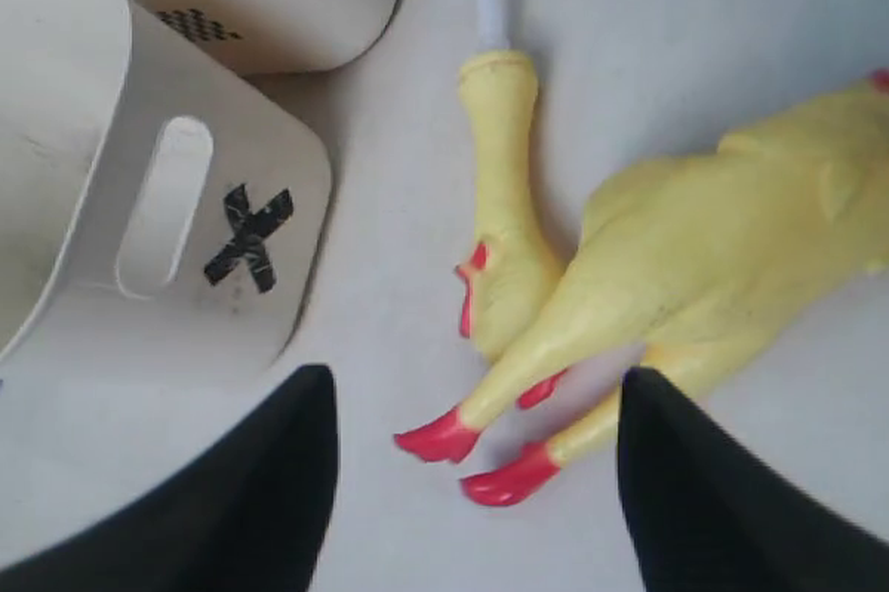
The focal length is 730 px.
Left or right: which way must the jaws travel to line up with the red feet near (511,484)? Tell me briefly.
Right.
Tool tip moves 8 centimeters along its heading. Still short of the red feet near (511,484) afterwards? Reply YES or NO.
YES
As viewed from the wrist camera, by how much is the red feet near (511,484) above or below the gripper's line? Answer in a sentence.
I'd say 13.0 centimeters down.
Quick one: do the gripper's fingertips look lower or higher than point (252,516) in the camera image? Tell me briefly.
In the camera image, the gripper's fingertips appear higher than point (252,516).
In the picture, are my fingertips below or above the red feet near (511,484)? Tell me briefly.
In the picture, the fingertips are above the red feet near (511,484).
